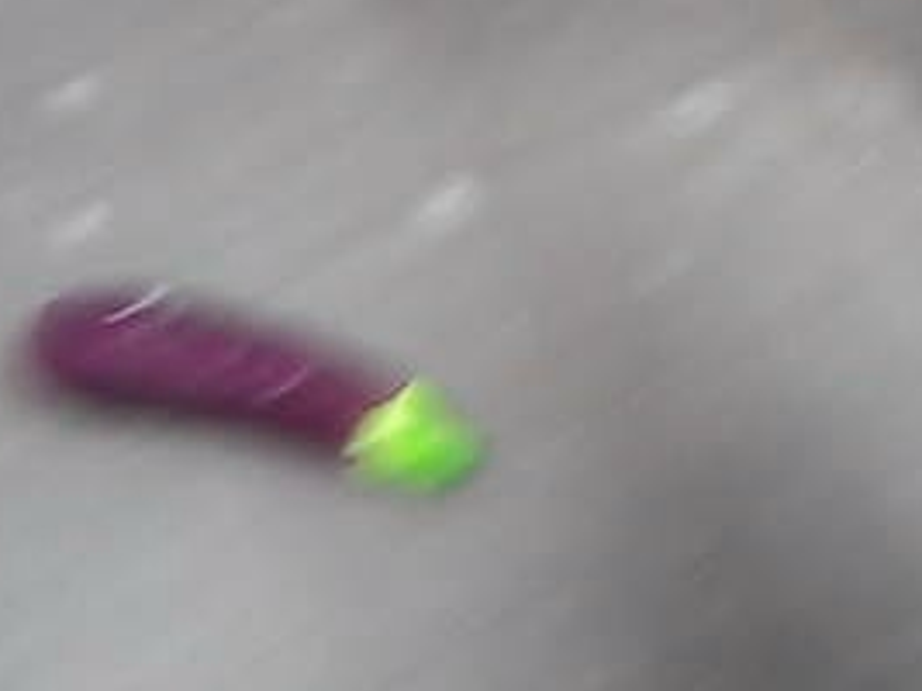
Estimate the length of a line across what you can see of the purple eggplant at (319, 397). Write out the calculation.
Physical size ≈ 16.1 cm
Edges: (38, 316), (479, 444)
Apparent size = √((479 − 38)² + (444 − 316)²) = 459 px
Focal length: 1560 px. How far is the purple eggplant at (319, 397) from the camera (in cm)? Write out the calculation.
Depth = focal length × physical size / apparent size = 1560 × 16.1 / 459 = 54.7 cm
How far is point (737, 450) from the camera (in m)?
0.483
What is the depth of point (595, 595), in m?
0.473
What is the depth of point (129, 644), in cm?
51.2
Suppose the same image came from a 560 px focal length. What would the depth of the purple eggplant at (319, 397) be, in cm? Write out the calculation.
Depth = focal length × physical size / apparent size = 560 × 16.1 / 459 = 19.6 cm
